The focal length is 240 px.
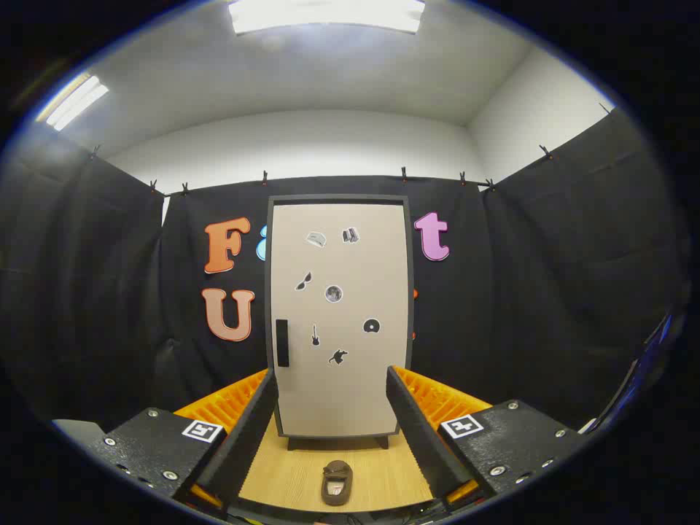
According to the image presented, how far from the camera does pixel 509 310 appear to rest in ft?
3.538

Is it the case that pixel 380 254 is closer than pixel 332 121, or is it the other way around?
pixel 380 254

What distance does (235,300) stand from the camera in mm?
1118

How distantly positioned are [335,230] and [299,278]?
0.165 meters

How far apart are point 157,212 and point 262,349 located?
115.5cm

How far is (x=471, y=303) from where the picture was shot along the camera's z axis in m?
1.204

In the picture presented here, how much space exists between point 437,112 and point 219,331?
283.7cm

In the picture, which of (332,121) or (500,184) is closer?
(500,184)

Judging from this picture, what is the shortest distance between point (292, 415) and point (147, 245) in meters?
1.281

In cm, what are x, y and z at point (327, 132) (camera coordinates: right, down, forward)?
(-17.3, -128.2, 175.6)

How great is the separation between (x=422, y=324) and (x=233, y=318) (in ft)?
3.253

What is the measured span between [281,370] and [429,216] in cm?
115.4

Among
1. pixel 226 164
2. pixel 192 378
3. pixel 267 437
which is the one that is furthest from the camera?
pixel 226 164

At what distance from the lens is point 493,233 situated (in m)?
1.253

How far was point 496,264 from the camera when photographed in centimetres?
123.3

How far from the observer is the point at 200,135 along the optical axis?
5.482 feet

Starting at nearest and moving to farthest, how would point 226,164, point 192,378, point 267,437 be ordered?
point 267,437
point 192,378
point 226,164

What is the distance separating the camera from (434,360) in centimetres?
114.7

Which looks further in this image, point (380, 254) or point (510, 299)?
point (510, 299)

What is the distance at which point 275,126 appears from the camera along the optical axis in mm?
1733

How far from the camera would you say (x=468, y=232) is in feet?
4.190

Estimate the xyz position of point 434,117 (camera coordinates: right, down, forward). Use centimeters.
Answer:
(91.4, -174.5, 194.9)

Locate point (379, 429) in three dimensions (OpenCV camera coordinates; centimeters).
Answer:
(10.0, 56.4, 53.5)
